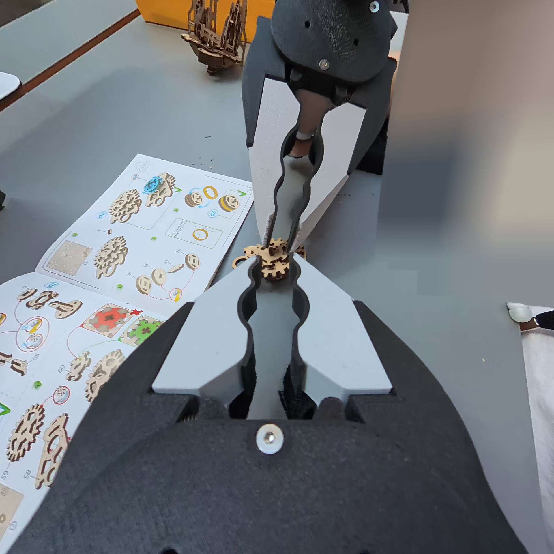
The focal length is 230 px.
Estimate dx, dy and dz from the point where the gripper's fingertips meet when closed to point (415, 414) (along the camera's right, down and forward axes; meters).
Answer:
(0.035, 0.049, -0.095)

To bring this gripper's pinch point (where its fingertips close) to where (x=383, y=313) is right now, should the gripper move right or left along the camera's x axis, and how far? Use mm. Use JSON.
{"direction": "right", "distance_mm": 85}

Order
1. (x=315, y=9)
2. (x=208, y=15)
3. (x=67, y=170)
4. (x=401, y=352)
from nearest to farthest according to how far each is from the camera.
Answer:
(x=401, y=352) → (x=315, y=9) → (x=67, y=170) → (x=208, y=15)

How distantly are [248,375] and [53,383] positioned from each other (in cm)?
14.9

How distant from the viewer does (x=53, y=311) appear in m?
0.164

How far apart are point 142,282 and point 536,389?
0.986 feet

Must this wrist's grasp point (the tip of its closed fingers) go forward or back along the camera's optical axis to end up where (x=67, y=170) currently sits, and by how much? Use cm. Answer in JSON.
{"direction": "forward", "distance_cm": 9.0}

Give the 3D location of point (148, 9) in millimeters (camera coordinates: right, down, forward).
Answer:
(-208, -433, 377)

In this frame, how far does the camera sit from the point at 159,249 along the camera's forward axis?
0.659ft

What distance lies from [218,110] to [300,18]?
0.193 m

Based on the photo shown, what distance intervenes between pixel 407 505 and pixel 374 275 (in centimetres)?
17.4

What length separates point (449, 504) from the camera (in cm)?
4.1

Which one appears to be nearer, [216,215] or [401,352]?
[401,352]

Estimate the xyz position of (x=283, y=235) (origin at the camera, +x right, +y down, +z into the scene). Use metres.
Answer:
(0.006, -0.039, 0.215)

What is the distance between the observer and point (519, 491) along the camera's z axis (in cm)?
13.8

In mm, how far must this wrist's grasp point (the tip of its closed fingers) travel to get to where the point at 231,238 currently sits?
73

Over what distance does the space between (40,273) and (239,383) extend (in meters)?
0.221

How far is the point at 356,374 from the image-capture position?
0.067m

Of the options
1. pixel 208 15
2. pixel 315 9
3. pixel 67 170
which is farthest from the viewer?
pixel 208 15

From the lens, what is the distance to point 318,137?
148mm

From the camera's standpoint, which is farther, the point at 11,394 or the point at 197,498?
the point at 11,394

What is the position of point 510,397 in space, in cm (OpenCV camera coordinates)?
(16.1, 8.3, 16.0)

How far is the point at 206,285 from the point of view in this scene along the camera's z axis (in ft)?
0.610

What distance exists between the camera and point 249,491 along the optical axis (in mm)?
43

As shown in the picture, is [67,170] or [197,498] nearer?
[197,498]

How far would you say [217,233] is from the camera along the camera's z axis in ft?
0.696

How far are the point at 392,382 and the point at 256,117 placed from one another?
0.517 ft
